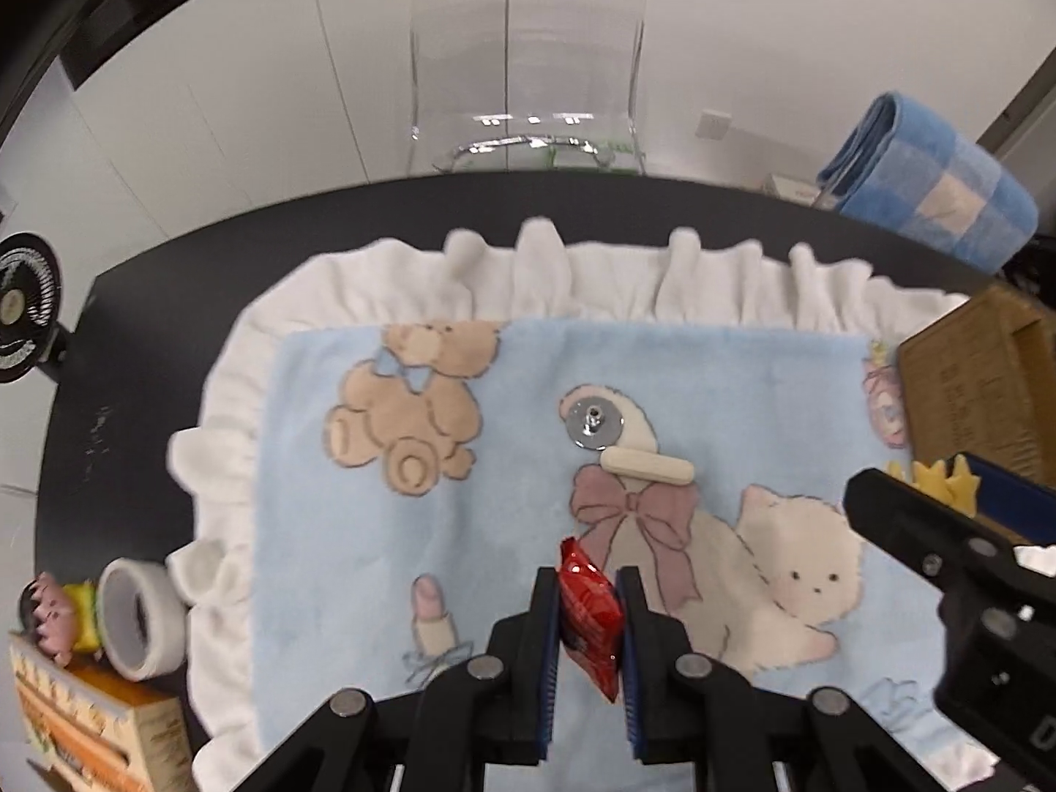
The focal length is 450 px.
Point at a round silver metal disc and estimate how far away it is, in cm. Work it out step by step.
Pixel: (596, 420)
Endpoints: (565, 420), (622, 426)
Size in the image = √((622 - 565)² + (426 - 420)²) = 57 px
Physical size ≈ 3.9 cm
Distance from the camera = focal length · physical size / size in the image = 450 · 3.9 / 57 = 30.8 cm
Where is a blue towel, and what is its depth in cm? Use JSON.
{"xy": [904, 173], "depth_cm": 46.5}
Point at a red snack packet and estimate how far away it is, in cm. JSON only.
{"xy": [591, 615], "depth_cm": 9.8}
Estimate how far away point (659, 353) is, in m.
0.321
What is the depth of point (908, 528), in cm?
8.7
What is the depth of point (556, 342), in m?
0.308
